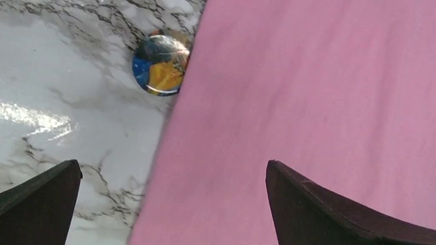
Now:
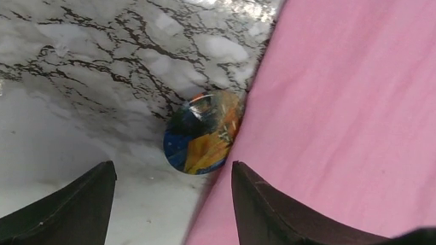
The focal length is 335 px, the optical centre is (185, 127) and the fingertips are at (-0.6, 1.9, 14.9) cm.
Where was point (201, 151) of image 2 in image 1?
[161, 75]
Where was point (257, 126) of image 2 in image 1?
[203, 62]
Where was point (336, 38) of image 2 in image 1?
out of view
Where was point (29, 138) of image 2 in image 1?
[44, 56]
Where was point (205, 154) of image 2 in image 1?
[163, 78]
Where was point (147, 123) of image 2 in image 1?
[122, 53]
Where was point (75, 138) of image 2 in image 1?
[74, 59]
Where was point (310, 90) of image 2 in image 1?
[244, 38]
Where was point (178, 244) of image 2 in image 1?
[150, 161]
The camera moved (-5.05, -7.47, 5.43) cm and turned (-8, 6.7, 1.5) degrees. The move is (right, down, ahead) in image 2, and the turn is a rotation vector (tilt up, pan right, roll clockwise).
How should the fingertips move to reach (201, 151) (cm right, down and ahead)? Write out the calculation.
Same point in image 1: (161, 75)
Lens distortion: small
Without the rotation = (161, 75) rotated by (8, -6.7, -1.5) degrees = (118, 26)
Disparity in y = 26 - 151 = -125 px
Pixels from centre = 26 - 127 = -101 px
Depth = (focal length * move down - pixels from centre * move ahead) / disparity = (335 * (-7.47) - (-101) * 5.43) / (-125) = (-2502.45 - (-548.43)) / (-125) = -1954.02 / (-125) = 15.6 cm
Right of the camera = (x - centre x) * depth / focal length = (201 - 185) * 15.6 / 335 = 0.7 cm
Down from the camera = (y - centre y) * depth / focal length = (151 - 127) * 15.6 / 335 = 1.1 cm
From the fingertips = (right, down, depth) - fingertips = (0.7, 1.1, 15.6) - (-0.6, 1.9, 14.9) = (1.3, -0.8, 0.7) cm
Is that point where the fingertips would close? maybe
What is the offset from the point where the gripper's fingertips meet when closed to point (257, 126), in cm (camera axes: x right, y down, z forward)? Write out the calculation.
Same point in image 1: (203, 62)
Lens distortion: small
Without the rotation = (203, 62) rotated by (8, -6.7, -1.5) degrees = (161, 12)
Disparity in y = 12 - 126 = -114 px
Pixels from centre = 12 - 127 = -115 px
Depth = (focal length * move down - pixels from centre * move ahead) / disparity = (335 * (-7.47) - (-115) * 5.43) / (-114) = (-2502.45 - (-624.45)) / (-114) = -1878 / (-114) = 16.5 cm
Right of the camera = (x - centre x) * depth / focal length = (257 - 185) * 16.5 / 335 = 3.5 cm
Down from the camera = (y - centre y) * depth / focal length = (126 - 127) * 16.5 / 335 = 0.0 cm
From the fingertips = (right, down, depth) - fingertips = (3.5, 0.0, 16.5) - (-0.6, 1.9, 14.9) = (4.1, -1.9, 1.6) cm
Is that point where the fingertips would close? no
